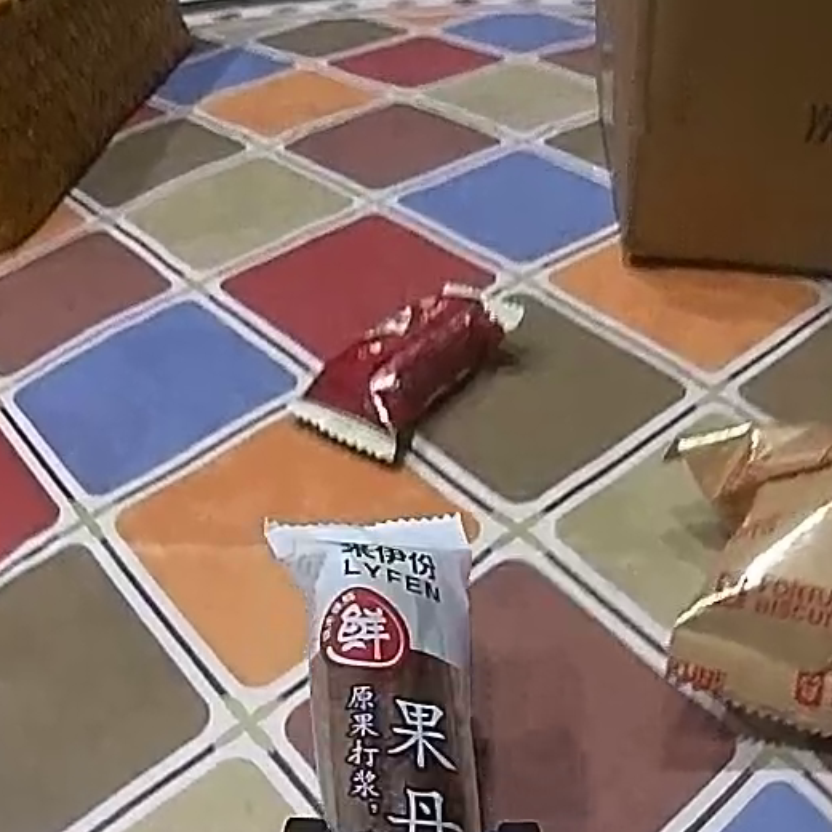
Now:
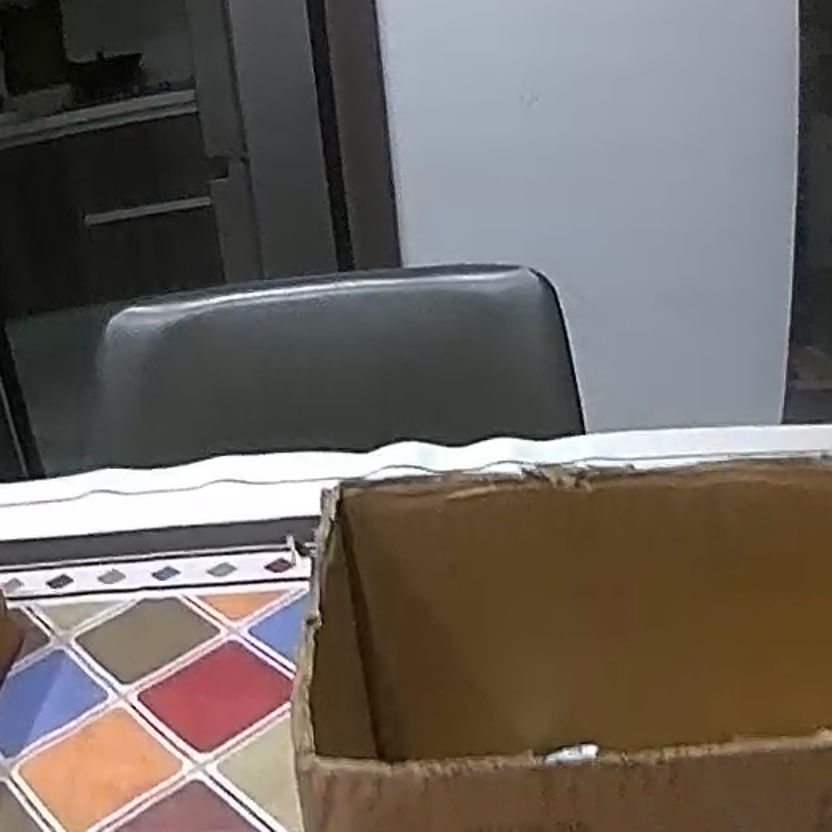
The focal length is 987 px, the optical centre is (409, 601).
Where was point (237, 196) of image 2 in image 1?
out of view
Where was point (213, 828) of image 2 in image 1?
[423, 128]
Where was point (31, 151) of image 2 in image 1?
out of view
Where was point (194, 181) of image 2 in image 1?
out of view
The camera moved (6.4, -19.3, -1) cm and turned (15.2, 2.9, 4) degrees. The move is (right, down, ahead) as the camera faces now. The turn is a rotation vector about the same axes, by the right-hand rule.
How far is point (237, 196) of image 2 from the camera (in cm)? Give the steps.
In image 1: out of view, so can't triangulate
Estimated depth ≈ 158.2 cm
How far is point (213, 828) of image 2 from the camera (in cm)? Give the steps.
In image 1: (423, 128)
Lens distortion: too large to triangulate
Estimated depth ≈ 42.9 cm
